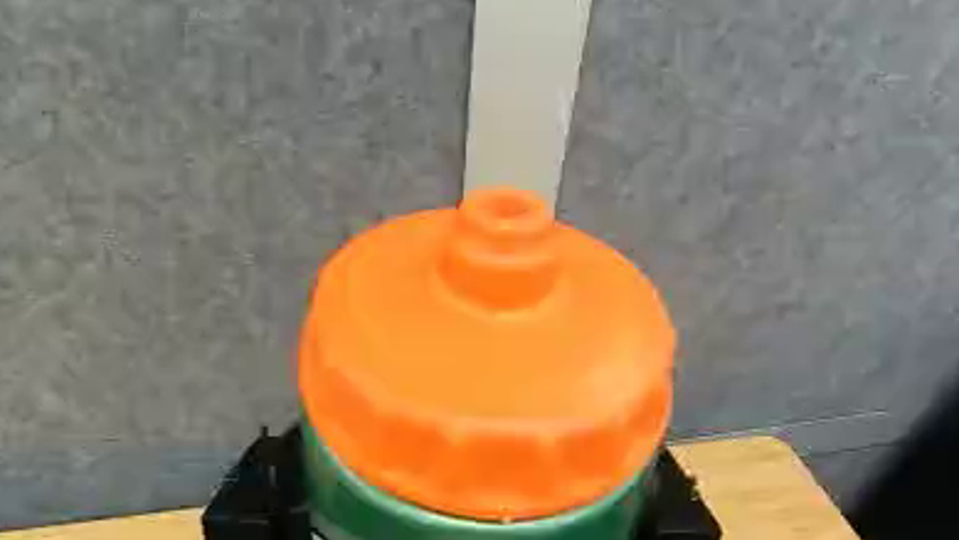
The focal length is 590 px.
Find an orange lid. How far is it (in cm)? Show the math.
Location: (489, 351)
Endpoints: (310, 418), (662, 307)
Apparent size = √((662 − 310)² + (418 − 307)²) = 369 px
True size ≈ 6.3 cm
Depth = focal length × true size / apparent size = 590 × 6.3 / 369 = 10.1 cm
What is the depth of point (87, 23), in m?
0.18
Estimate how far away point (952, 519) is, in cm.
42.1
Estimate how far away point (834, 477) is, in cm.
47.7
